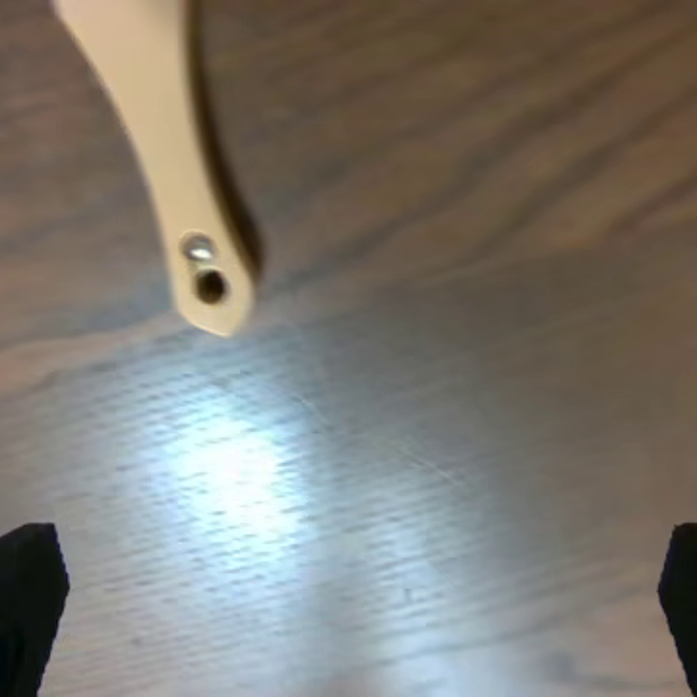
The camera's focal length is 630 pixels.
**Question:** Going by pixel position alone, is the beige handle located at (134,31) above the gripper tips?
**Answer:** yes

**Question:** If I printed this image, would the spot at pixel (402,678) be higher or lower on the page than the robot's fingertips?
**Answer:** lower

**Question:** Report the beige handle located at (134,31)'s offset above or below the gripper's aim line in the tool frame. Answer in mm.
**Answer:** up 78

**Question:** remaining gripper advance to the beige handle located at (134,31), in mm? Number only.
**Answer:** 113

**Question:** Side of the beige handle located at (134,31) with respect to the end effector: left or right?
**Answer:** left

